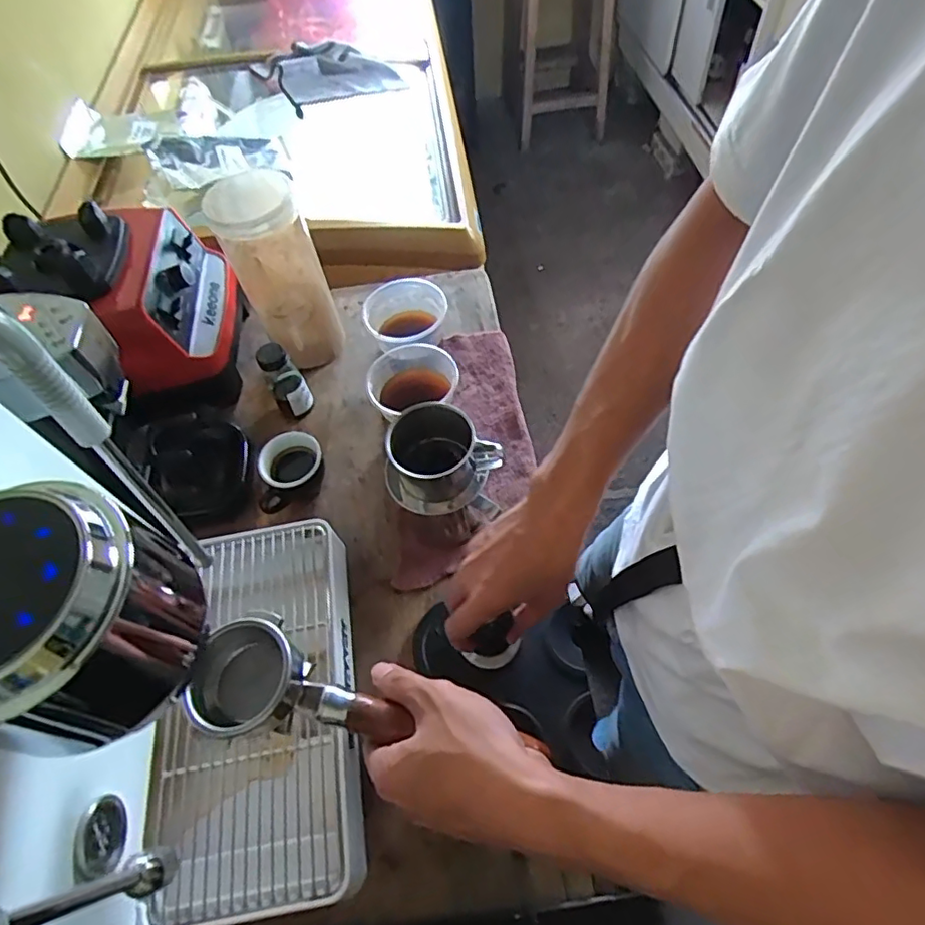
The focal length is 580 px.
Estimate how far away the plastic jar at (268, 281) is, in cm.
66.4
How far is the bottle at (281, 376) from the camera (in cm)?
65.9
